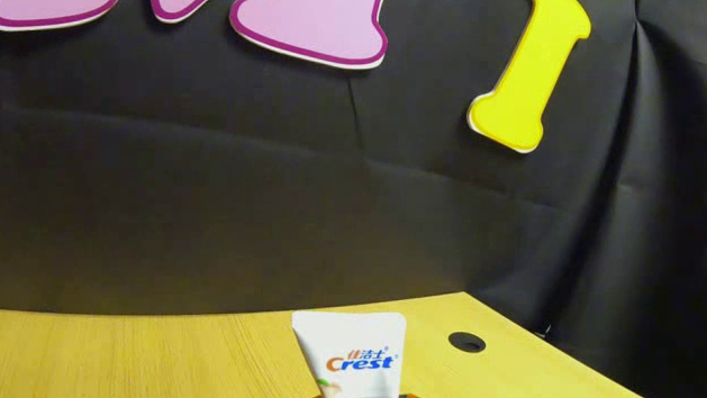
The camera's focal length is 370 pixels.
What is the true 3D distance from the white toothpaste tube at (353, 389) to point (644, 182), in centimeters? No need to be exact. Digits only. 78
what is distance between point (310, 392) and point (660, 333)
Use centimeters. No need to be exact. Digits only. 74
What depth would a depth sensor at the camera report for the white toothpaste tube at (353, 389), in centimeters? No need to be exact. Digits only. 11
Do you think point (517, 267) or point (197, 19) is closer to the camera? point (197, 19)
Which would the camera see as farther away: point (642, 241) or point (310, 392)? point (642, 241)
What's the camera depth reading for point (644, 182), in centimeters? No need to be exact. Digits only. 58
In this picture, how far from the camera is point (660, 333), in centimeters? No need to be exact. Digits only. 51
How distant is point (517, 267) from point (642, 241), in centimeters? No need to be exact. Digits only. 33
